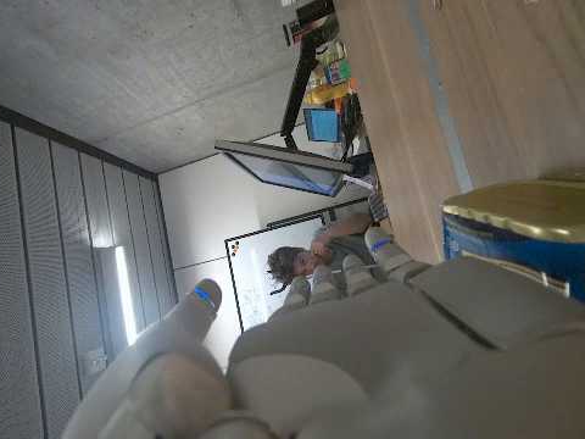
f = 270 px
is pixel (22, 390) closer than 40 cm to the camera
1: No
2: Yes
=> 1
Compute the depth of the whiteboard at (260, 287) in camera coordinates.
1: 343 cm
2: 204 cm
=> 2
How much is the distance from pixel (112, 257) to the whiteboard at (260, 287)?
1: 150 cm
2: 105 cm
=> 2
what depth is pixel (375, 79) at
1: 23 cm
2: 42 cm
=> 2
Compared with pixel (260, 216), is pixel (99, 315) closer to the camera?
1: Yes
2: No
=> 1
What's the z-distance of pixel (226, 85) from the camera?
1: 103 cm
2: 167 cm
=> 2
